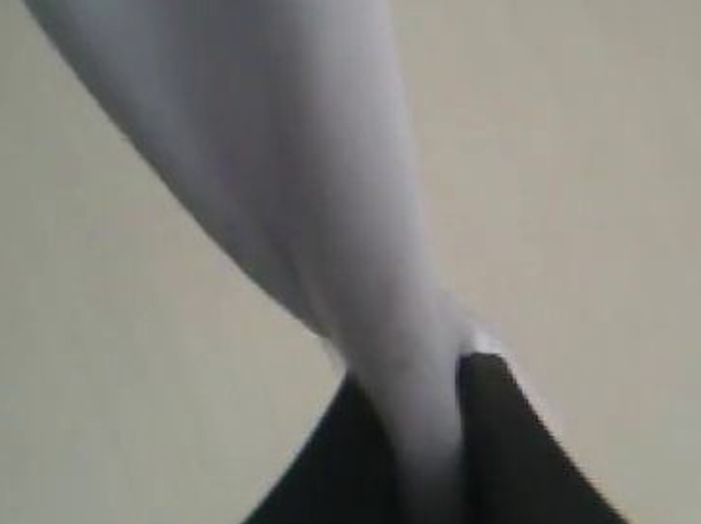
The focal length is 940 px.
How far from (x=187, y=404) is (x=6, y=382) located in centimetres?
6.4

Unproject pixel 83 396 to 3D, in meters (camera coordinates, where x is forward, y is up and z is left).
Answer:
(0.362, -0.048, 0.097)

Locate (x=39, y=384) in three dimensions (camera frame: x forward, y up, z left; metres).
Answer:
(0.358, -0.043, 0.111)

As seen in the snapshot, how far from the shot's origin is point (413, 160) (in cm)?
41.4

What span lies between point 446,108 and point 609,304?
12.2cm

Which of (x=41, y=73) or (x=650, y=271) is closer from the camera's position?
(x=41, y=73)

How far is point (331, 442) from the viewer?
95 millimetres

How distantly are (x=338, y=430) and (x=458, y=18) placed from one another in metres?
0.363

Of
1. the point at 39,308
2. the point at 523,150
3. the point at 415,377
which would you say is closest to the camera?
the point at 415,377

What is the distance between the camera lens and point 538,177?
0.439m

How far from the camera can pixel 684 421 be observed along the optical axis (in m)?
0.455

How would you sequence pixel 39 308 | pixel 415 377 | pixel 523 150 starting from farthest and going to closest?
pixel 523 150 > pixel 39 308 > pixel 415 377

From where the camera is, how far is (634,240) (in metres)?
0.455

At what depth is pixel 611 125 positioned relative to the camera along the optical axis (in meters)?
0.458

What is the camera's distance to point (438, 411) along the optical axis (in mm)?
101

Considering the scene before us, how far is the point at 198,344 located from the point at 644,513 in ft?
0.723

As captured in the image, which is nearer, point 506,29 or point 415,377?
point 415,377

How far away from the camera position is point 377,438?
0.313ft

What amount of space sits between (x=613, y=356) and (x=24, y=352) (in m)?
0.256

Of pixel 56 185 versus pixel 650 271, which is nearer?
pixel 56 185

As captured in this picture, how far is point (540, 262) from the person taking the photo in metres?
0.436

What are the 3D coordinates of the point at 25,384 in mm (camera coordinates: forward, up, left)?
(356, -43, 115)
